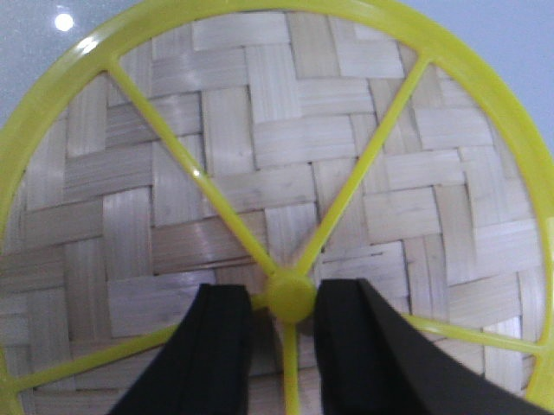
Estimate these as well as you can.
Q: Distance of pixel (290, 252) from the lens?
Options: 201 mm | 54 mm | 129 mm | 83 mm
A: 129 mm
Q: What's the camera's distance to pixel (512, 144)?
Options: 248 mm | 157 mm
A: 157 mm
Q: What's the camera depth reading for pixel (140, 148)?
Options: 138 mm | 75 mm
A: 138 mm
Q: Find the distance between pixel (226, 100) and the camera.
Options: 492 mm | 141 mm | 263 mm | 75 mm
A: 141 mm
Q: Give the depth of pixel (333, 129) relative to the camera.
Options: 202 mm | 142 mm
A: 142 mm
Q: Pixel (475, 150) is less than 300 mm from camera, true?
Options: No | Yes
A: Yes
